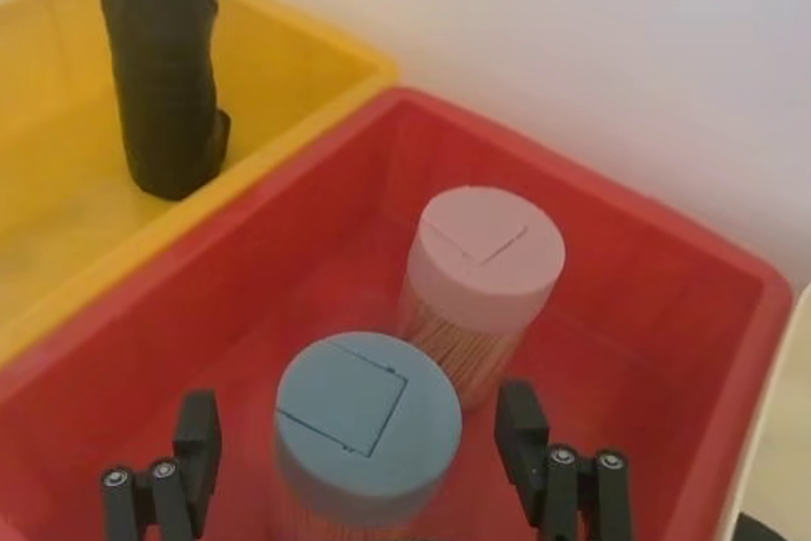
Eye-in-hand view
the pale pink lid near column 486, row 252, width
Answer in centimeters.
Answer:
4.5 centimeters
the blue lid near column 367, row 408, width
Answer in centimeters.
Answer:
4.6 centimeters
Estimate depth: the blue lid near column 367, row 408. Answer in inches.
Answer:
6.5 inches
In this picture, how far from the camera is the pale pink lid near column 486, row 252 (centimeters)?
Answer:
20.9 centimeters
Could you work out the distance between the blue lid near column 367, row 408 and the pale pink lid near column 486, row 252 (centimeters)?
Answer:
7.2 centimeters
